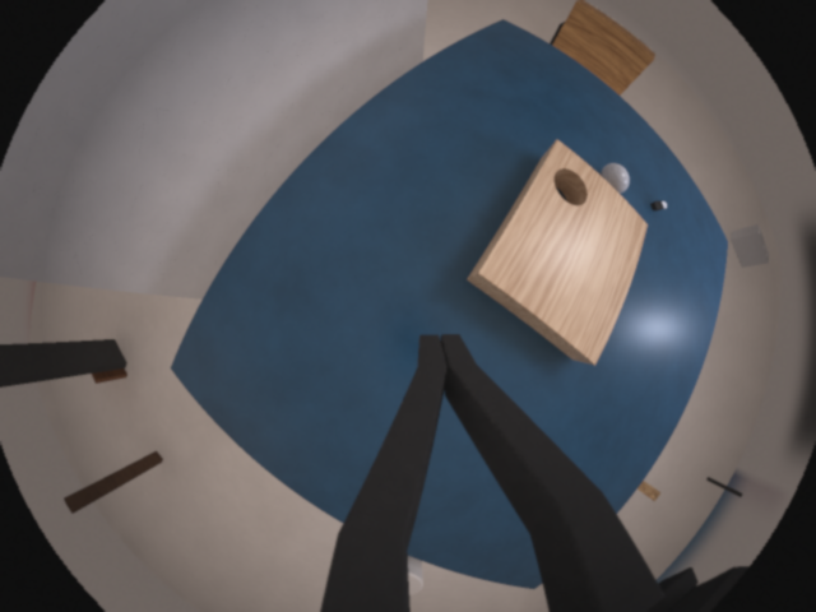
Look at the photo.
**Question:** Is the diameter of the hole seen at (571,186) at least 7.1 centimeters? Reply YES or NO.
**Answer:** NO

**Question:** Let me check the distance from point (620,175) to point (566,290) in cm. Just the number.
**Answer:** 19.3

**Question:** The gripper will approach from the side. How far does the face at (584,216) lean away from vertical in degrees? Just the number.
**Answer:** 90

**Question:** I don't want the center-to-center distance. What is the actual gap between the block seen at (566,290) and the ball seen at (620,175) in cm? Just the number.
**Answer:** 2.2

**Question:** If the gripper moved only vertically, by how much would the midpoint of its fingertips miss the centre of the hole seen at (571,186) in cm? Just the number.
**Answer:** 22.4

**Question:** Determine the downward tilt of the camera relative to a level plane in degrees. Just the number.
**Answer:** 88

